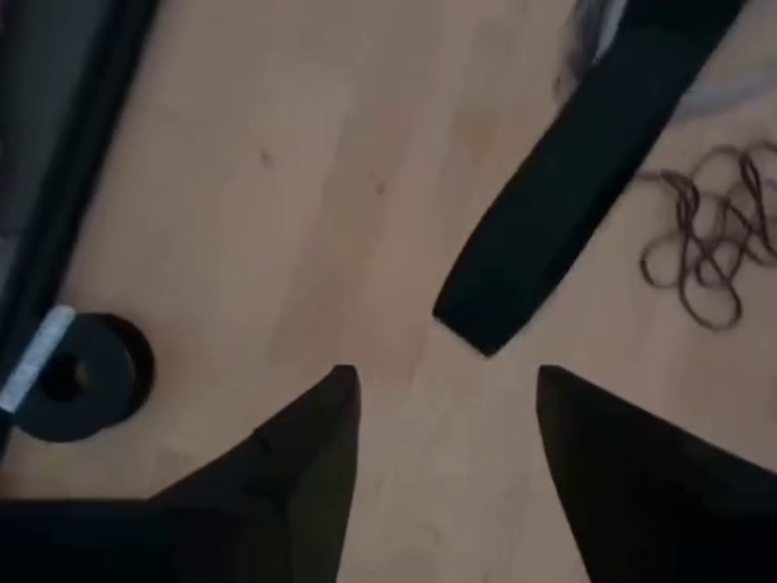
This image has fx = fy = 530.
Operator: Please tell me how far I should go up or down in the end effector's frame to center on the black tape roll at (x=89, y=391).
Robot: 3.3 inches down.
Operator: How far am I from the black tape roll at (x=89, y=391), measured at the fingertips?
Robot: Approximately 9.4 inches.
